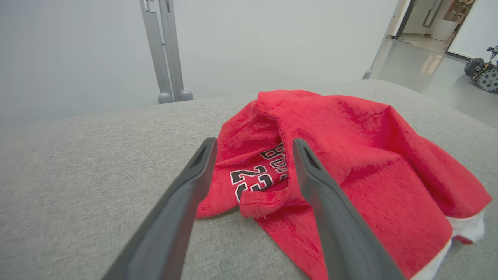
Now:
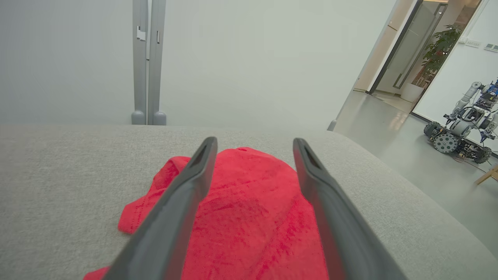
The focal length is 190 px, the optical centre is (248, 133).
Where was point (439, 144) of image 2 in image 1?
[484, 83]
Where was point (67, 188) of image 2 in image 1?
[119, 177]
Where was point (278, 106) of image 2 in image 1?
[306, 64]
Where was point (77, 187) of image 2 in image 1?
[129, 174]
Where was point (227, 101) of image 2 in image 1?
[251, 67]
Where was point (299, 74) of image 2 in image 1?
[326, 22]
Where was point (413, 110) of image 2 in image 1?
[448, 49]
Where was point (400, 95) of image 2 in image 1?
[430, 35]
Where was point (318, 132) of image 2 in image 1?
[362, 82]
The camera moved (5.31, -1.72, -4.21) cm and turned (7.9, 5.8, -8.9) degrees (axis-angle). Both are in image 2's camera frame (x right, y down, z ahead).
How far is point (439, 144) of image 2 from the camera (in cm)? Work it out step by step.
In image 1: (484, 83)
Lens distortion: too large to triangulate
Depth by eye ≈ 198.3 cm
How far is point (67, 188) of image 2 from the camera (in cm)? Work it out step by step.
In image 1: (119, 177)
Lens distortion: too large to triangulate
Depth by eye ≈ 20.6 cm
